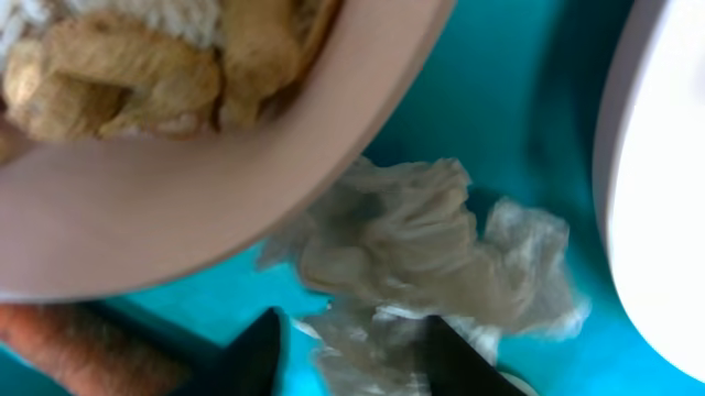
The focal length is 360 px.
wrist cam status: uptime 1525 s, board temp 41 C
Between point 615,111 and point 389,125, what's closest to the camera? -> point 615,111
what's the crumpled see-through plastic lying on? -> a blue-green surface
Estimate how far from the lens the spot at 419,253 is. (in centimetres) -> 8.7
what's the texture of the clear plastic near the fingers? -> crumpled and wrinkled
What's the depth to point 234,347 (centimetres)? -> 7.0
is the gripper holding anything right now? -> no, nothing clearly held
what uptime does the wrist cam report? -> The wrist cam reports an uptime of 1525 s.
